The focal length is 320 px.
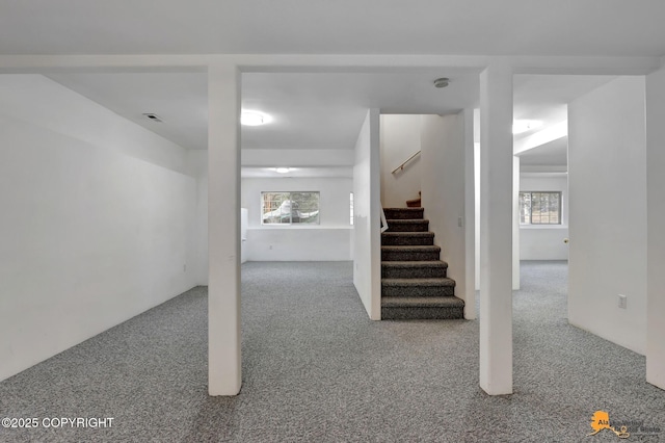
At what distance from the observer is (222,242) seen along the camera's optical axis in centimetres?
200

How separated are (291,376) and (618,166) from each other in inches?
130

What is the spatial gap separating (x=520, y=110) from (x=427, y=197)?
1.65 metres

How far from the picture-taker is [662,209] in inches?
80.6

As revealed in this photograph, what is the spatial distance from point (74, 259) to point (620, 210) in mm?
4874

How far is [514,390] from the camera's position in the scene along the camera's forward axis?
2047 mm

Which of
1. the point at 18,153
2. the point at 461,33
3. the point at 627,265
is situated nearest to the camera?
the point at 461,33

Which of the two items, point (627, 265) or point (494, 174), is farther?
point (627, 265)

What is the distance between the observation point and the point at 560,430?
1663mm

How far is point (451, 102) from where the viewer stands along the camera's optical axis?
332 cm

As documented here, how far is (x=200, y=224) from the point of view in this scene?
5289 millimetres

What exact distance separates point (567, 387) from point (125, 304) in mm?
4100

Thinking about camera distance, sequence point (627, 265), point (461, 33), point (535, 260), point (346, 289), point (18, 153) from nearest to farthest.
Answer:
1. point (461, 33)
2. point (18, 153)
3. point (627, 265)
4. point (346, 289)
5. point (535, 260)

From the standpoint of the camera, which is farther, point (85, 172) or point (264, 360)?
point (85, 172)

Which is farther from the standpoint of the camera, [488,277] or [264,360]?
[264,360]

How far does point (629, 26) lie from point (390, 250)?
2.98m

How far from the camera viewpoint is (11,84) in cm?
236

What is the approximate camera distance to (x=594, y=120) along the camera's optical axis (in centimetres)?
305

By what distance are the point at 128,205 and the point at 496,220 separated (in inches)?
148

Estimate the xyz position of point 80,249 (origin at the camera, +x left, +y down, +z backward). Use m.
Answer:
(2.31, 0.25, -2.94)

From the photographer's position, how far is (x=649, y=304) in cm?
213

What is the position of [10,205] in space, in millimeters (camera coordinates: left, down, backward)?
(2300, -115, -2287)

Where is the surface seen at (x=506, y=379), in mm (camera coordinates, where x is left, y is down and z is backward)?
(-1092, 988, -2006)
